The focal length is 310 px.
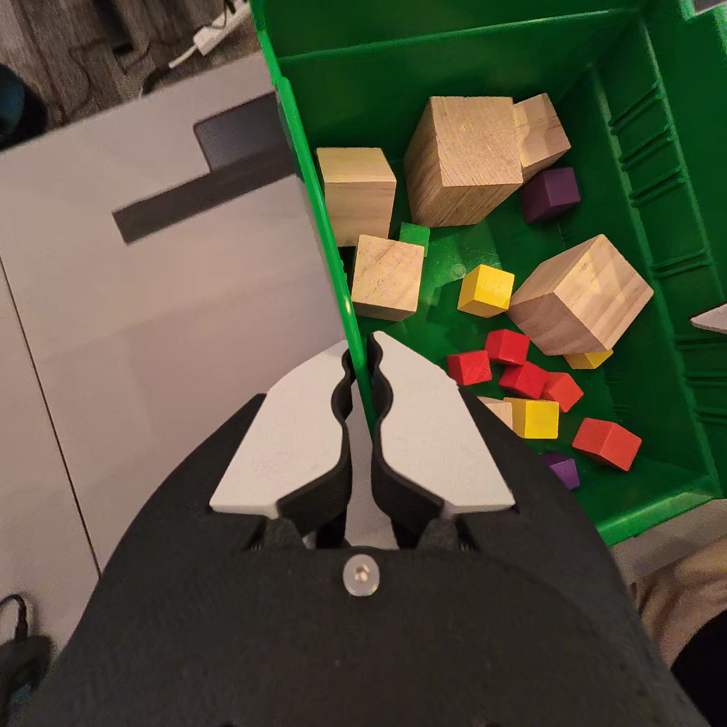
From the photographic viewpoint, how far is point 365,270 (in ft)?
0.56

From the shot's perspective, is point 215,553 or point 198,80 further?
point 198,80

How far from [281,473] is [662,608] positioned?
0.49 meters

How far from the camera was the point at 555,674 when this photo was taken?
40 mm

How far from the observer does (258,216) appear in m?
0.37

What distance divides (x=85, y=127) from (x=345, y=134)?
0.43 meters

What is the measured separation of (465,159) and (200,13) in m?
1.82

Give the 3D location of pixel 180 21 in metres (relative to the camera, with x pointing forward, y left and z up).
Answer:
(1.224, 0.733, 1.373)

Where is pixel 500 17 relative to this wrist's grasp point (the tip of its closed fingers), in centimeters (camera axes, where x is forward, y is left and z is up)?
(0.2, -6.5, 15.4)

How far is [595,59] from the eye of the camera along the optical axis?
0.601 ft

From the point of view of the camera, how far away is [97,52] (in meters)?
1.20

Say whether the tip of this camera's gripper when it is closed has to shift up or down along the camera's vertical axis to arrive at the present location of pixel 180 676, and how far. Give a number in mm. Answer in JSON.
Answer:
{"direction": "down", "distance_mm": 51}

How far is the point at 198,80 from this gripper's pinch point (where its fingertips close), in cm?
49.0

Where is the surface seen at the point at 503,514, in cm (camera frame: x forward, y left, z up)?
(6.2, -2.8, -3.1)

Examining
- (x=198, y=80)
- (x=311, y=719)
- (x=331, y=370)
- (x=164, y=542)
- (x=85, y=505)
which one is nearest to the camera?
(x=311, y=719)

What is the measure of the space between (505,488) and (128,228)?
48.0 cm

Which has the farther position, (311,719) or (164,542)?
(164,542)

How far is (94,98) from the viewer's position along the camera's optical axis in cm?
117.7

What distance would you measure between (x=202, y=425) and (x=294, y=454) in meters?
0.32

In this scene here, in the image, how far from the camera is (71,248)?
36.9cm

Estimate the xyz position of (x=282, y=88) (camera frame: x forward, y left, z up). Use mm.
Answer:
(113, 30, 102)

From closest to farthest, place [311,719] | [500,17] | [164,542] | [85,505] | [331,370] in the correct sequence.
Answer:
[311,719]
[164,542]
[331,370]
[500,17]
[85,505]

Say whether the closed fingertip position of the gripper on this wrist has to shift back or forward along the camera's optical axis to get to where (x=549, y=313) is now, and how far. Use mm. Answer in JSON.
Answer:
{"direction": "forward", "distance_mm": 47}

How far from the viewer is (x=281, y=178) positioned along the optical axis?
379 mm

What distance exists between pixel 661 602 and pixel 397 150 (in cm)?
52.2

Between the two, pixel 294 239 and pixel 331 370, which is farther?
pixel 294 239

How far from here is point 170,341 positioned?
353 millimetres
